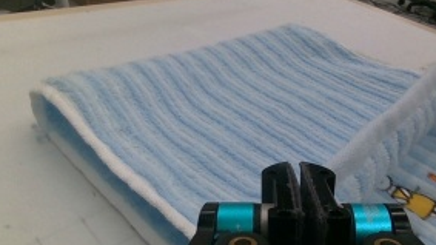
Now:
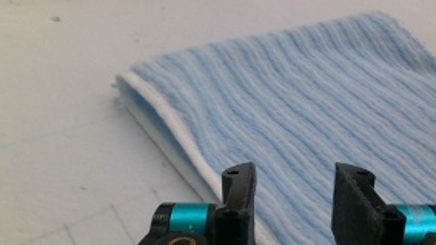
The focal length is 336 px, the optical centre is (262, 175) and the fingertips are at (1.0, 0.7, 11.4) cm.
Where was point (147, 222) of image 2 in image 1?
out of view
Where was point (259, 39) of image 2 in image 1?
[179, 56]
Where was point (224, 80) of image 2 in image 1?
[148, 97]
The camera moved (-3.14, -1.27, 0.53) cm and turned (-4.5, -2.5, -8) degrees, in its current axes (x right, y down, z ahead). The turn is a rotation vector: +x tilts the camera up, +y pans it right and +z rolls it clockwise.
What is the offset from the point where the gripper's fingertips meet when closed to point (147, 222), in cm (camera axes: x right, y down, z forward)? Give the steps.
In image 1: out of view, so can't triangulate
Estimated depth ≈ 14.9 cm
Right of the camera = (x - centre x) × depth / focal length = (147 - 262) × 14.9 / 336 = -5.1 cm
Down from the camera = (y - centre y) × depth / focal length = (222 - 175) × 14.9 / 336 = 2.1 cm
From the fingertips = (right, down, depth) - fingertips = (-5.1, 2.1, 14.9) - (1.0, 0.7, 11.4) = (-6.1, 1.4, 3.5) cm
Between the fingers? no
